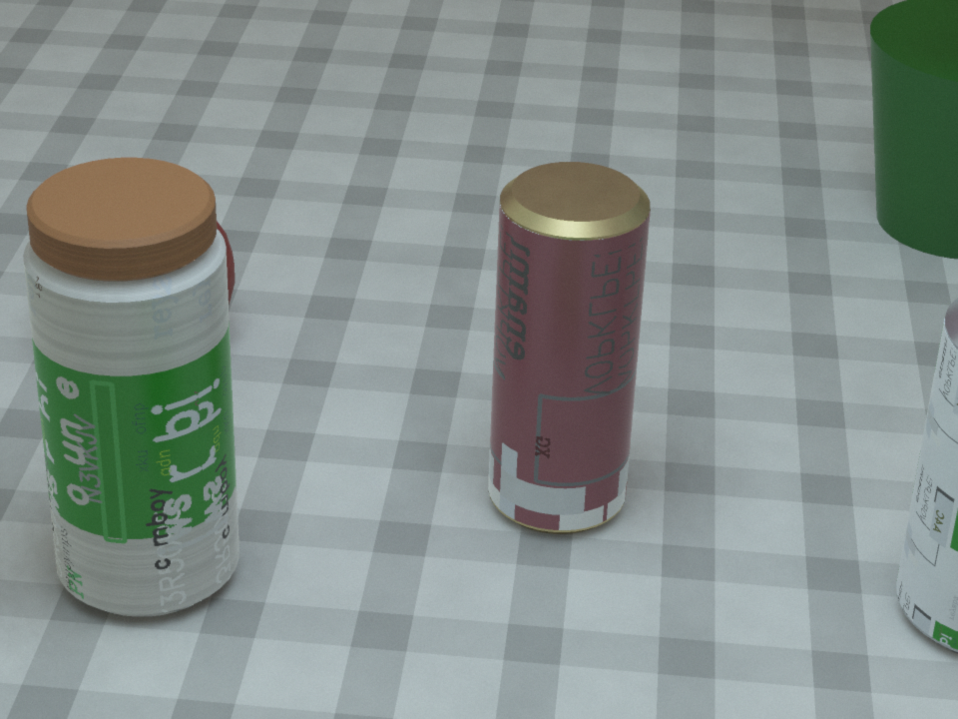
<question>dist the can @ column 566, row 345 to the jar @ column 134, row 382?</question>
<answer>The distance is about 15.4 cm.</answer>
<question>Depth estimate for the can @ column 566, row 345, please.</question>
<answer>Maybe 70.3 cm.</answer>
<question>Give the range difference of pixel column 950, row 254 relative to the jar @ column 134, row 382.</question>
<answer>I'd say 29.3 cm.</answer>
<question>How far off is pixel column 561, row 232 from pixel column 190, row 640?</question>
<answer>About 19.2 cm.</answer>
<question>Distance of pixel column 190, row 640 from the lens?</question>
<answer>69.7 cm from the camera.</answer>
